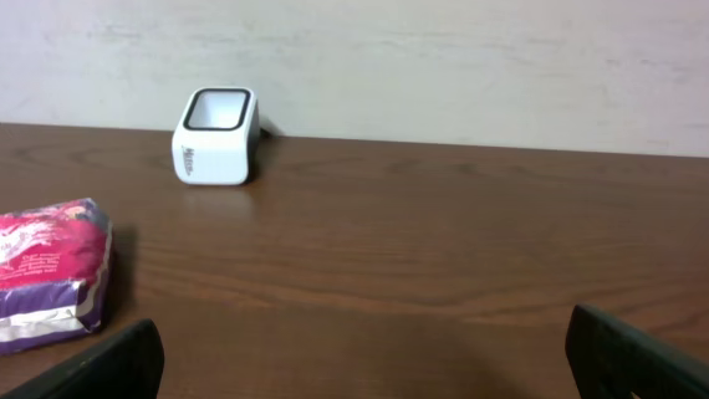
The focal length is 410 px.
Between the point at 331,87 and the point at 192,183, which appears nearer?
the point at 192,183

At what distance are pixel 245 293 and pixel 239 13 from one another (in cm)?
39.6

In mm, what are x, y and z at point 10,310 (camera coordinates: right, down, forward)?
(-225, 72, 261)

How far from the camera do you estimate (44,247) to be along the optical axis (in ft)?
0.94

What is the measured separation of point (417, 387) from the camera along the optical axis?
26.6 centimetres

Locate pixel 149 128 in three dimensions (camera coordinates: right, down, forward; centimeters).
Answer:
(-32.7, -11.3, 64.3)

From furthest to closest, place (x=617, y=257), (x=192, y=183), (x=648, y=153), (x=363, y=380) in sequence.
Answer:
(x=648, y=153) > (x=192, y=183) > (x=617, y=257) > (x=363, y=380)

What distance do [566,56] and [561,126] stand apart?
0.322ft

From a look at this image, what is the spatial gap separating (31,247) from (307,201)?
253 mm

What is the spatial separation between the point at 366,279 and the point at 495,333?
0.11m

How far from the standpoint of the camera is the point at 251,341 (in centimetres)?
29.6

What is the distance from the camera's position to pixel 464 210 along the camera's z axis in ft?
1.49

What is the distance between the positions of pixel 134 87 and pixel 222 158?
261 mm

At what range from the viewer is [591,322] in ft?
0.28

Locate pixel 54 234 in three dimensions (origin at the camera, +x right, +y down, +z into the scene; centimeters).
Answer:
(-22.6, 2.6, 30.0)

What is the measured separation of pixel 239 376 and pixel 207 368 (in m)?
0.03

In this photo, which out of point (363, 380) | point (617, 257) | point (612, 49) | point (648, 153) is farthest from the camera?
point (648, 153)

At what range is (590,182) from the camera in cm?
51.6

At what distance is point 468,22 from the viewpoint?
1.721 ft

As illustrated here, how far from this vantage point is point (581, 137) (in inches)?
23.06

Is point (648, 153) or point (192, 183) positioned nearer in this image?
point (192, 183)

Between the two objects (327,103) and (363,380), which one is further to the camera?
(327,103)

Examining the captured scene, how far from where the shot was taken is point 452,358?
0.937 feet
